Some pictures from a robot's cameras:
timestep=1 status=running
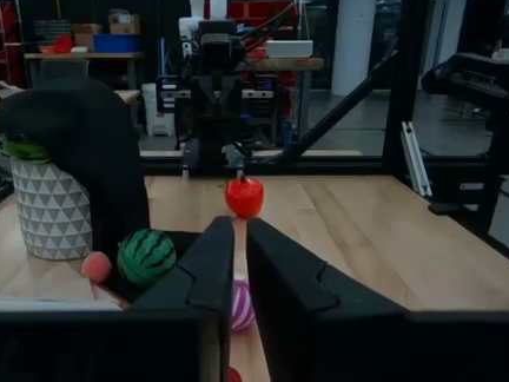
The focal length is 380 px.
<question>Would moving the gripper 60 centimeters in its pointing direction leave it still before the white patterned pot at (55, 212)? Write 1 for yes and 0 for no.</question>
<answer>0</answer>
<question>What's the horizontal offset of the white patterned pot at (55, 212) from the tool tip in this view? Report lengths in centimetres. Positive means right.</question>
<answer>-18.9</answer>
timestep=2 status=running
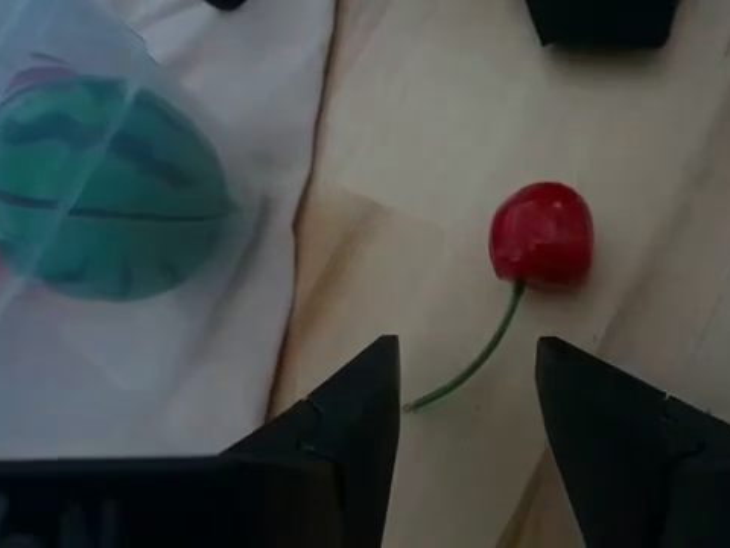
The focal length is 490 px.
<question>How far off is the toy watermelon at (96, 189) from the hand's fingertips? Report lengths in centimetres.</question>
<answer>9.9</answer>
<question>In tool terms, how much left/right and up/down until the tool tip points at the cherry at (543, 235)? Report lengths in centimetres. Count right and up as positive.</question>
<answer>1.6, 2.7</answer>
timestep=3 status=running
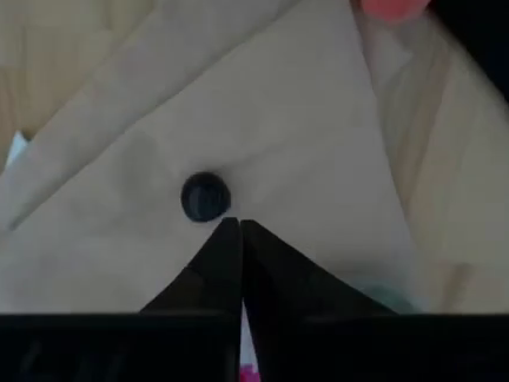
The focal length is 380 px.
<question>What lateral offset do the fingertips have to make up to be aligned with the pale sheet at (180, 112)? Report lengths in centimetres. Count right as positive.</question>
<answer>-2.3</answer>
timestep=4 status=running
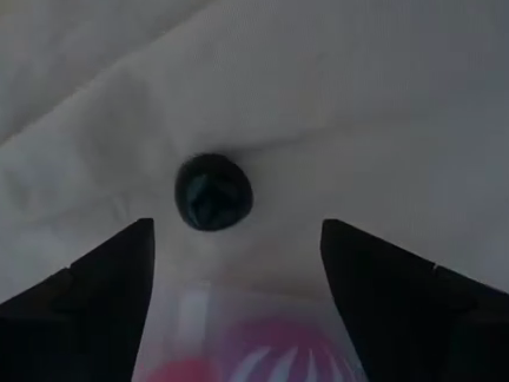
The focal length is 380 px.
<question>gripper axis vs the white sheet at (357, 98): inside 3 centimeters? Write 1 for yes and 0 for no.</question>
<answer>0</answer>
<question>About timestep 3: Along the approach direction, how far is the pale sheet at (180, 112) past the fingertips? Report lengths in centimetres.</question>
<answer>9.0</answer>
